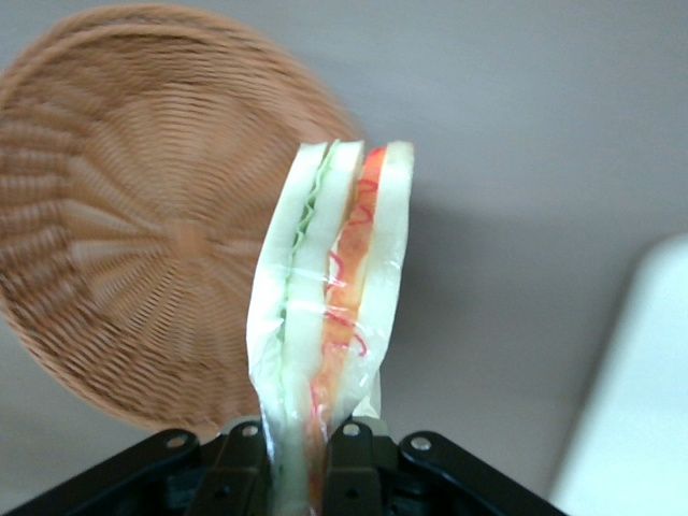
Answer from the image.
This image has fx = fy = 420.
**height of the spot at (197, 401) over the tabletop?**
1.3 in

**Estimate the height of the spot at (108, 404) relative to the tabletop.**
2.0 in

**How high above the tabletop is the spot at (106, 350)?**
1.0 in

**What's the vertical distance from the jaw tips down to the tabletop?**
6.5 in

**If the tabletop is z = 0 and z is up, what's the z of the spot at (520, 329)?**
0.0 in

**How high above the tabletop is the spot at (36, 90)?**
1.6 in

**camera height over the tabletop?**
12.0 in

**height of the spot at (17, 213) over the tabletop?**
1.3 in

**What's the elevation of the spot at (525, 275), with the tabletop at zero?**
0.0 in

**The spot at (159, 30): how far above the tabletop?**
1.6 in

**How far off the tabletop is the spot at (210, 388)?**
1.0 in

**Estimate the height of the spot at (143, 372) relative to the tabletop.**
1.0 in

